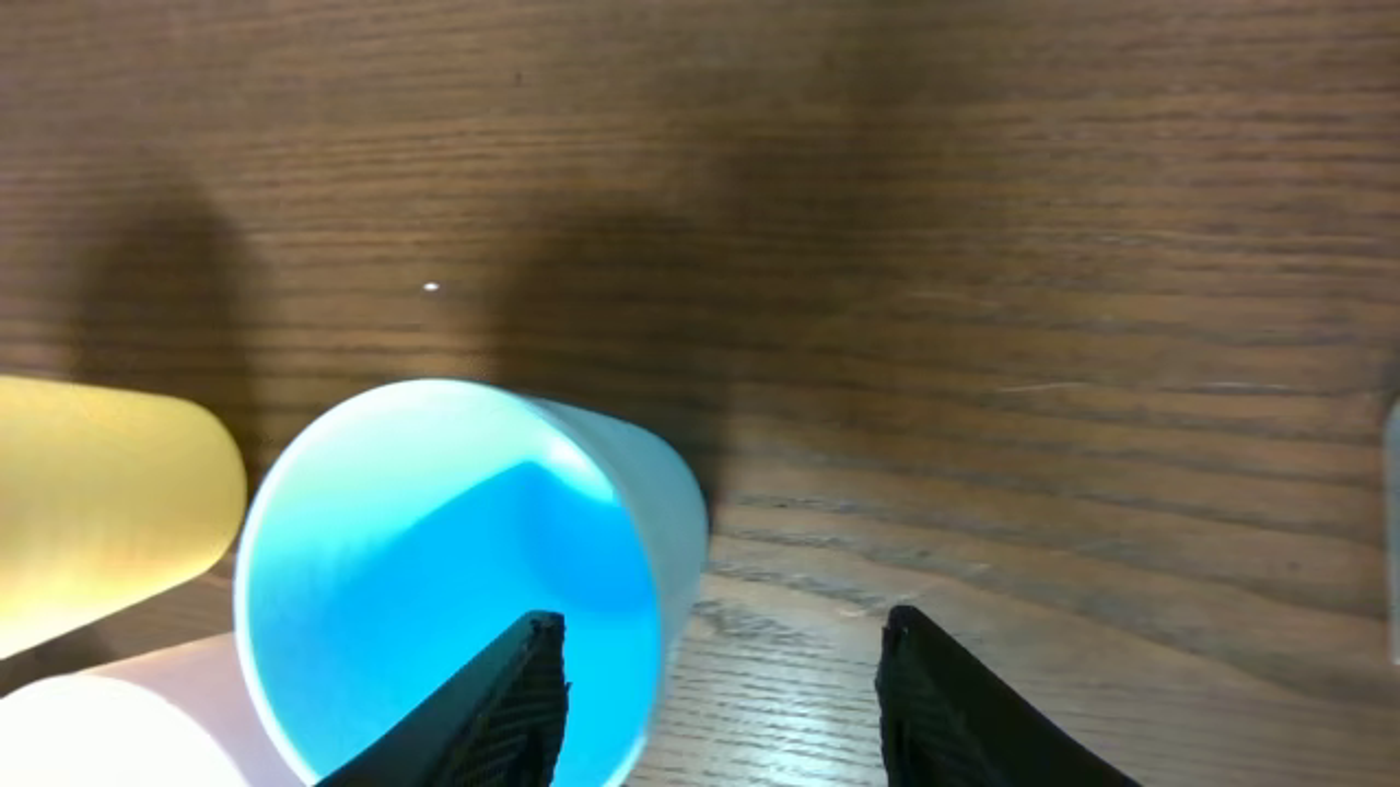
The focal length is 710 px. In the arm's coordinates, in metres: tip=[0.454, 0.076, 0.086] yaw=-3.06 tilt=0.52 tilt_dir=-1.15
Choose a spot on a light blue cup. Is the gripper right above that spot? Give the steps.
Light blue cup: pixel (469, 503)
Spot straight below the gripper: (767, 535)
Gap right in the image ≈ -0.071 m
Gap up in the image ≈ 0.009 m
Image right, in the arm's axes = (cos(yaw), sin(yaw)) = (cos(-3.06), sin(-3.06)) = (-0.997, -0.082)
Image up, in the arm's axes = (-sin(yaw), cos(yaw)) = (0.082, -0.997)
Move = gap right × image right + gap up × image up = -0.071 × (-0.997, -0.082) + 0.009 × (0.082, -0.997) = (0.072, -0.003) m
New position = tip + move = (0.454, 0.076) + (0.072, -0.003) = (0.526, 0.073) m
Distance to move = √(0.072² + (-0.003)²) = 0.072 m
Lined up (within 0.02 m)? 0.072 ≥ 0.02, so no
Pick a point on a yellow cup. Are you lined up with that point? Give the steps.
Yellow cup: pixel (123, 482)
Spot straight below the gripper: (767, 535)
Gap right in the image ≈ -0.155 m
Gap up in the image ≈ 0.014 m
Image right, in the arm's axes = (cos(yaw), sin(yaw)) = (cos(-3.06), sin(-3.06)) = (-0.997, -0.082)
Image up, in the arm's axes = (-sin(yaw), cos(yaw)) = (0.082, -0.997)
Move = gap right × image right + gap up × image up = -0.155 × (-0.997, -0.082) + 0.014 × (0.082, -0.997) = (0.156, -0.001) m
New position = tip + move = (0.454, 0.076) + (0.156, -0.001) = (0.610, 0.075) m
Distance to move = √(0.156² + (-0.001)²) = 0.156 m
Lined up (within 0.02 m)? 0.156 ≥ 0.02, so no
